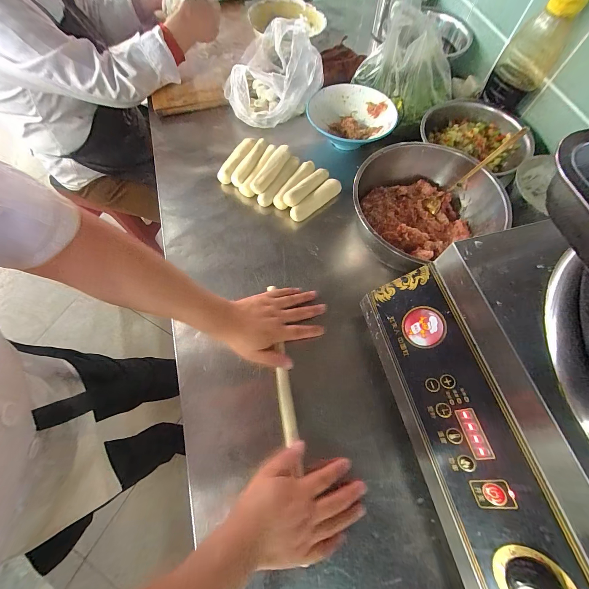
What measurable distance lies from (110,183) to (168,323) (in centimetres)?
69.9

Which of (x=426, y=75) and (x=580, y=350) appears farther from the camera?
(x=426, y=75)

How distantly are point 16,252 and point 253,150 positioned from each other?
463mm

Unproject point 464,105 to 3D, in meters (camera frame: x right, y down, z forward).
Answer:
(0.393, -0.435, 0.601)

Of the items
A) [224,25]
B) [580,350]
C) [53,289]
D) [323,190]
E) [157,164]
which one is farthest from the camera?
[53,289]

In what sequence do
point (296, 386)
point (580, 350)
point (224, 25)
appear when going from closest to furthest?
point (580, 350)
point (296, 386)
point (224, 25)

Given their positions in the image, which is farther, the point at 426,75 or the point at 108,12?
the point at 108,12

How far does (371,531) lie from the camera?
36.5 cm

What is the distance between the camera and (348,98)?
2.039ft

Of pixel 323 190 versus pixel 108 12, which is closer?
pixel 323 190

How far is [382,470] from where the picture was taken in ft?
1.283

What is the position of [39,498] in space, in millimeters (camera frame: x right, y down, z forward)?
(-336, 268, 344)

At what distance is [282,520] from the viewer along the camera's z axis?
0.321 metres

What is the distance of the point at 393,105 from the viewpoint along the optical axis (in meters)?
0.598

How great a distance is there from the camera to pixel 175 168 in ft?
2.034

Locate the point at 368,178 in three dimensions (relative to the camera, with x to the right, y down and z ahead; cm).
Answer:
(16.0, -24.9, 56.1)

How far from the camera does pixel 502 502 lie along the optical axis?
0.891 ft

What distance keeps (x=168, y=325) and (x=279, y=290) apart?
1.088 metres

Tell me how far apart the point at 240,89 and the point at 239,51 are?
33.7 centimetres

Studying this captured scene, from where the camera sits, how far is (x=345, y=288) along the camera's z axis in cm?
59.8

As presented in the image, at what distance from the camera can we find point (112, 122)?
81.6 centimetres

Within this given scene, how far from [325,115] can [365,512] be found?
78.0 centimetres

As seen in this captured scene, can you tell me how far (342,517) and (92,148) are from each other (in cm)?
112.9
